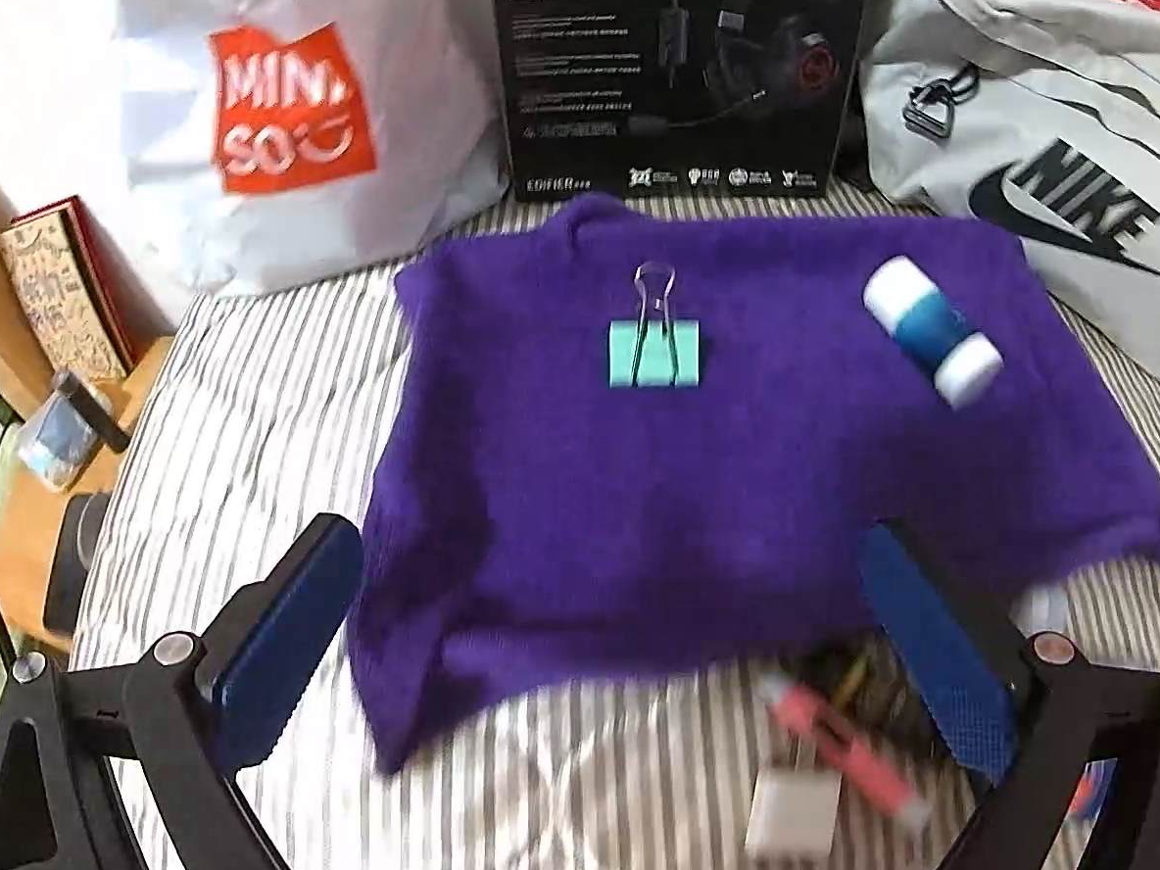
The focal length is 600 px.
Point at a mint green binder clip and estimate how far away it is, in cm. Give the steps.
Location: (652, 351)
Edge pixels: (610, 325), (698, 325)
Apparent size = 698 - 610 = 88 px
Actual size: about 4.0 cm
Distance = focal length * actual size / apparent size = 600 * 4.0 / 88 = 27.3 cm
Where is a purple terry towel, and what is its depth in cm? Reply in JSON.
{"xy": [559, 527], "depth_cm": 23.5}
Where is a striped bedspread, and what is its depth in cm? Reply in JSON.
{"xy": [581, 810], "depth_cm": 16.4}
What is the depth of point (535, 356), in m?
0.289
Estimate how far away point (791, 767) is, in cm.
17.1
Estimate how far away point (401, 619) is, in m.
0.175
